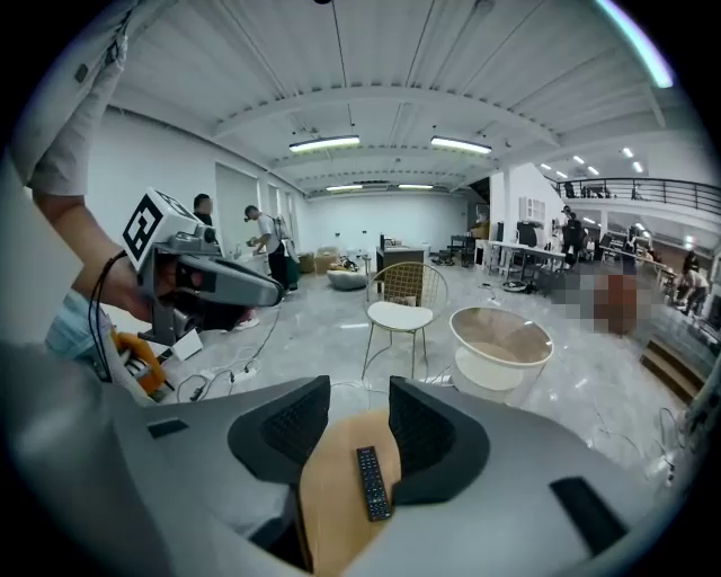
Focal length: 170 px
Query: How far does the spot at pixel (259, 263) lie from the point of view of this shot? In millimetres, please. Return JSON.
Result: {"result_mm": 2511}
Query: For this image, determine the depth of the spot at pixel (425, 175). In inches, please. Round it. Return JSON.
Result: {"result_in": 174}
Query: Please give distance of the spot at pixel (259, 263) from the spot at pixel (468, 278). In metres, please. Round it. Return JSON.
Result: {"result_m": 4.00}
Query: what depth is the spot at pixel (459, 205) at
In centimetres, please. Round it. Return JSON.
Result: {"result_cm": 502}
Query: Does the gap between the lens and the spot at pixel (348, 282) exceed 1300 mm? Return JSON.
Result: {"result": true}
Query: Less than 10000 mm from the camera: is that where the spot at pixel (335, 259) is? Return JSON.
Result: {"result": true}
